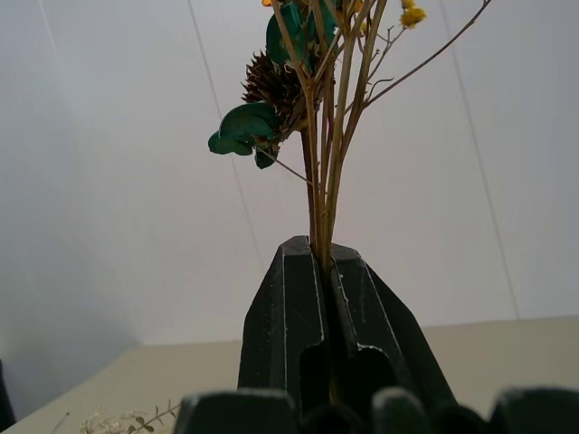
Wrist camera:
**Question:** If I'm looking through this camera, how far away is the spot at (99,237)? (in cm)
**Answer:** Estimated at 87.6 centimeters.

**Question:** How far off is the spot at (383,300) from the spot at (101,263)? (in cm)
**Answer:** Best guess: 95.4 centimeters.

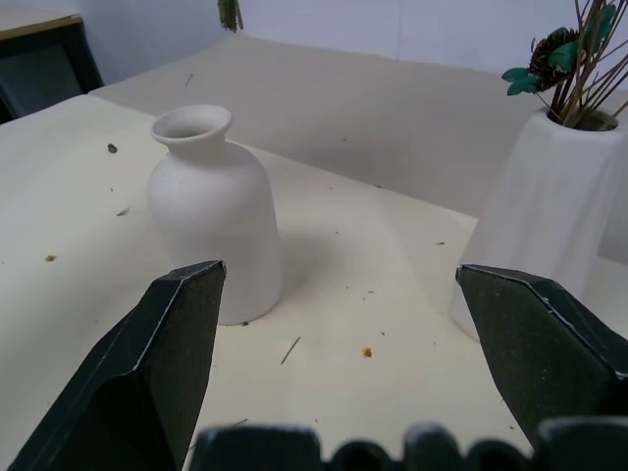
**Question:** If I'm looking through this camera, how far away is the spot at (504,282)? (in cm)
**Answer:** Estimated at 8.4 centimeters.

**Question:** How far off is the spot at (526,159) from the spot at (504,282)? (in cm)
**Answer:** Best guess: 14.9 centimeters.

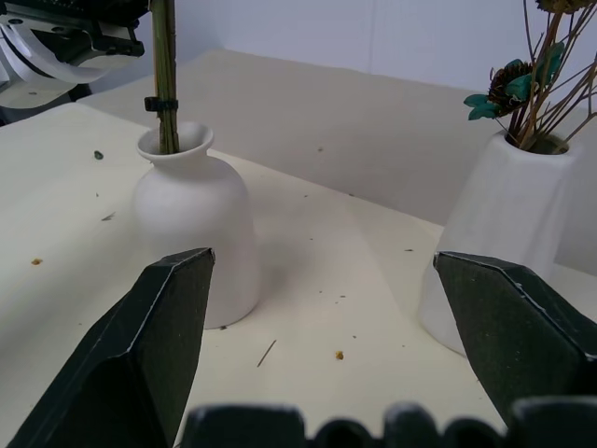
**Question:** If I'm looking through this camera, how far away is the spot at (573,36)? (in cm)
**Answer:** Estimated at 17.6 centimeters.

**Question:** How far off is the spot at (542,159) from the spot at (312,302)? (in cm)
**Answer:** Best guess: 18.8 centimeters.

